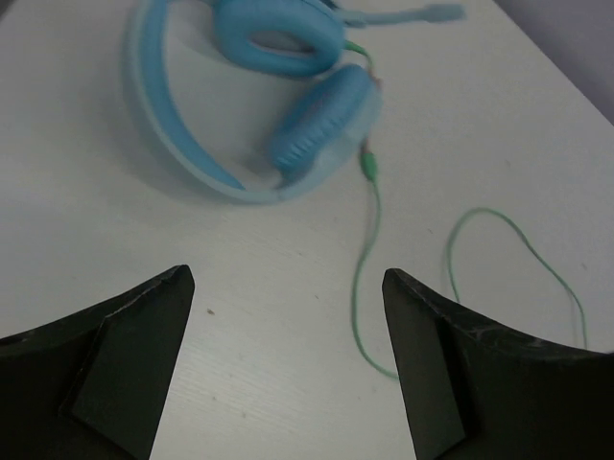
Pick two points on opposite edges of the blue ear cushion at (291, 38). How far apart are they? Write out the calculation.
Physical size ≈ 10.7 cm
Endpoints: (217, 38), (343, 38)
Size in the image = 343 - 217 = 126 px
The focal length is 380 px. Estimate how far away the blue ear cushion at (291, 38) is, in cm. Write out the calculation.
Depth = focal length · physical size / size in the image = 380 · 10.7 / 126 = 32.3 cm
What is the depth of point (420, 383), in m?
0.10
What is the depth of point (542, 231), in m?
0.51
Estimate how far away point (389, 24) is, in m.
0.41
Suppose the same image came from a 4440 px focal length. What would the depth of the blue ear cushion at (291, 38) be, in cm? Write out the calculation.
Depth = focal length · physical size / size in the image = 4440 · 10.7 / 126 = 377.0 cm
